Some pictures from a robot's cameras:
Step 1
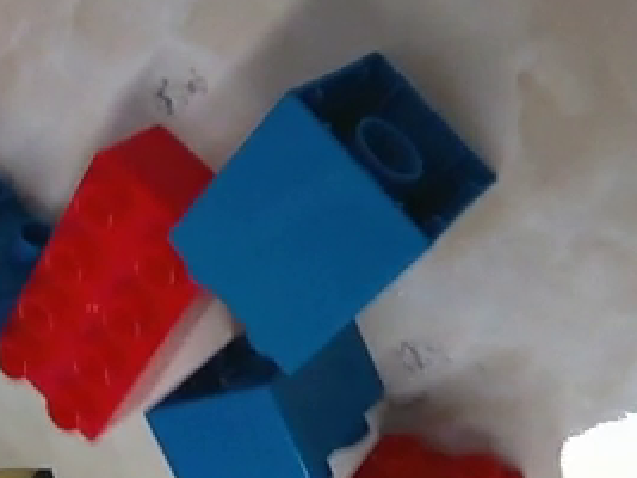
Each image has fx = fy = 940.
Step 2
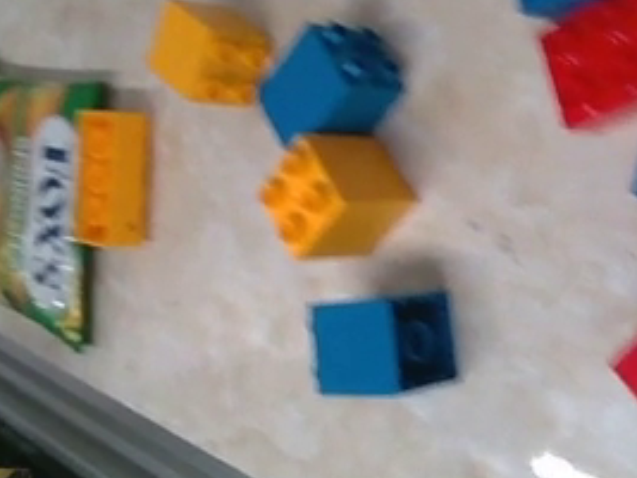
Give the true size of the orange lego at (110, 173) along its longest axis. 6.4 cm.
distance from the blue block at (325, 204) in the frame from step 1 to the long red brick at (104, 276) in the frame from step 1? 6.4 cm.
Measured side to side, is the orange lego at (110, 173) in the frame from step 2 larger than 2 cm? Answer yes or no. Yes.
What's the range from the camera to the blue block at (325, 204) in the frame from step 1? 14.3 cm.
